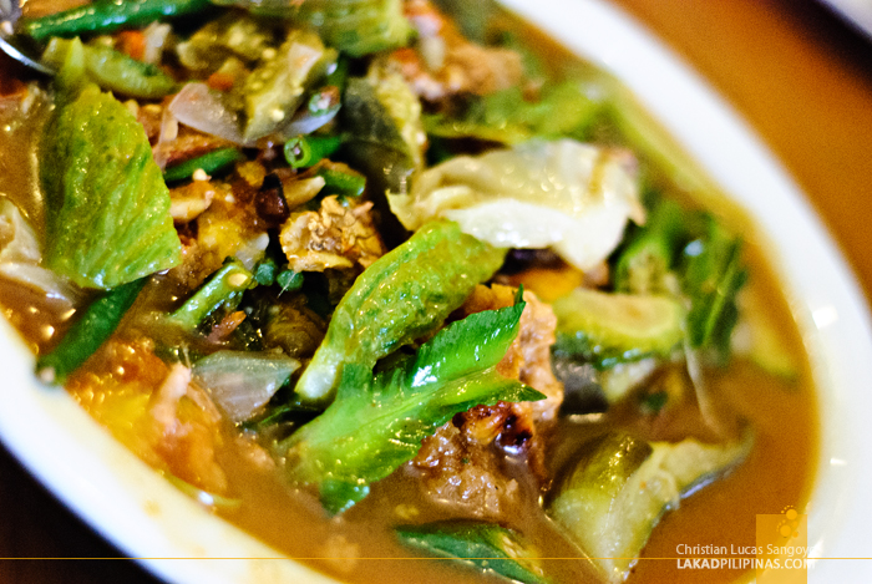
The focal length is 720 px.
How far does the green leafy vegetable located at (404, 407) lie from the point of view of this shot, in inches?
about 5.6 inches

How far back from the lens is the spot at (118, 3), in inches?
about 6.7 inches

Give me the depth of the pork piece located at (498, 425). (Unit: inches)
about 6.3 inches

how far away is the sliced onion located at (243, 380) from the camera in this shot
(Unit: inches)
about 5.6 inches

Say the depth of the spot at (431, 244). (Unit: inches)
about 6.4 inches

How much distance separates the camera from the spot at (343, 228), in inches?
about 6.3 inches

